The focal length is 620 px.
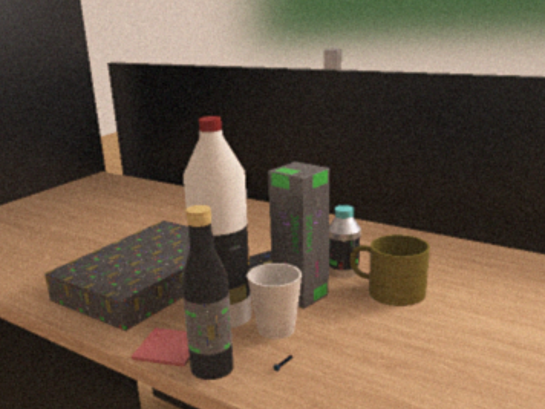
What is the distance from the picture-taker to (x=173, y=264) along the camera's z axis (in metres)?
1.029

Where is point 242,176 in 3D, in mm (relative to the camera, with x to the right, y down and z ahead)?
(-43, -38, 879)

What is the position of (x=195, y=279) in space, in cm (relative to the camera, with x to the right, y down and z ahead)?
(-9.6, 9.3, 75.6)

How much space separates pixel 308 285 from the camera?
3.190ft

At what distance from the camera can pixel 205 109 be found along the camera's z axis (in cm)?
162.6

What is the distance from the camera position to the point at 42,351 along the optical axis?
170.4 centimetres

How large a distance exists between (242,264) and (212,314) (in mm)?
153

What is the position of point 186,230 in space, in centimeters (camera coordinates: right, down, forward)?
(-16.6, 5.0, 117.6)

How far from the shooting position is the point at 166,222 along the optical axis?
48.04 inches

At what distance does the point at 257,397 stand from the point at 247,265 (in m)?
0.222

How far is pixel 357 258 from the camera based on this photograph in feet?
3.542

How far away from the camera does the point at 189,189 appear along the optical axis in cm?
86.9

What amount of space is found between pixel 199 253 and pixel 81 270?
13.94 inches

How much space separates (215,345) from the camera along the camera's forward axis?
30.87 inches

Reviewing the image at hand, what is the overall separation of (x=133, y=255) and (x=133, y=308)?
6.29 inches

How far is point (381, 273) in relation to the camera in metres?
0.974
